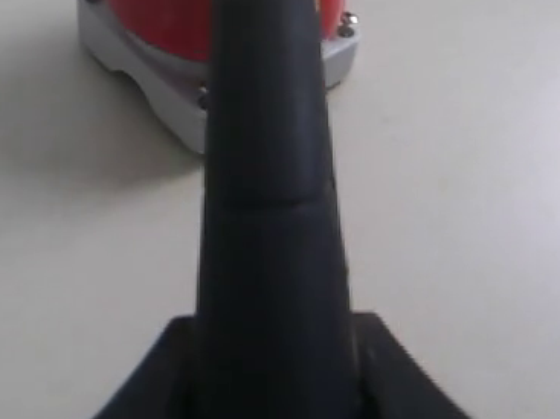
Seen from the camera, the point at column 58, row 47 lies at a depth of 29.9 cm.
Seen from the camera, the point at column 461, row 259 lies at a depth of 26.9 cm.
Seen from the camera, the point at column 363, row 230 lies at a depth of 27.0 cm.
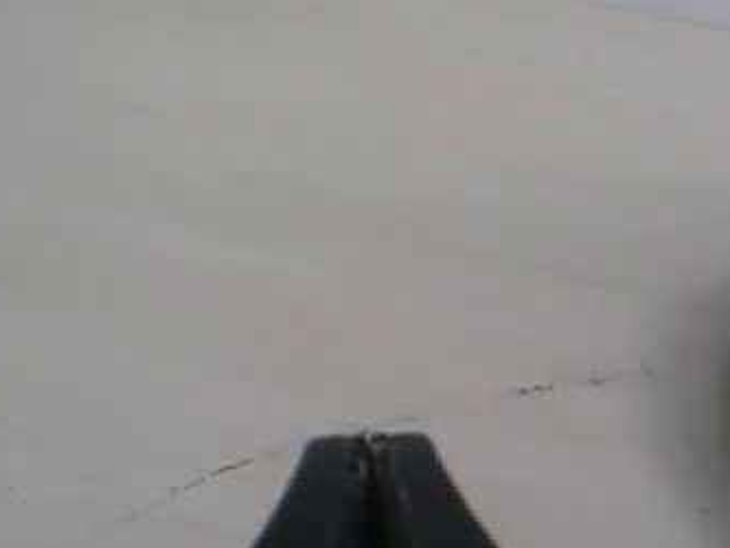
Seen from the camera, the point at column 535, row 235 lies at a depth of 45.6 cm.
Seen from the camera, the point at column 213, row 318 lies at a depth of 39.1 cm.
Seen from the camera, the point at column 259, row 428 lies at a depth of 35.3 cm.
